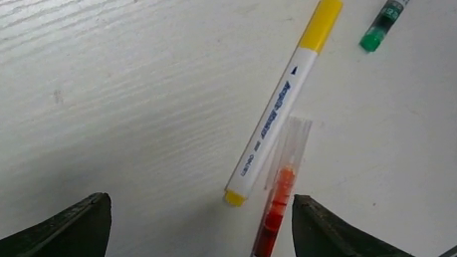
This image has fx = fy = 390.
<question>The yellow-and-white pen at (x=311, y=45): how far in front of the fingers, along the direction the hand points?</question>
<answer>about 99 mm</answer>
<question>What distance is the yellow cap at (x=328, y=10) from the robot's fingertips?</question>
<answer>about 130 mm</answer>
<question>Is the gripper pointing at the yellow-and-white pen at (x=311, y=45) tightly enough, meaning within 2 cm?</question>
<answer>no</answer>
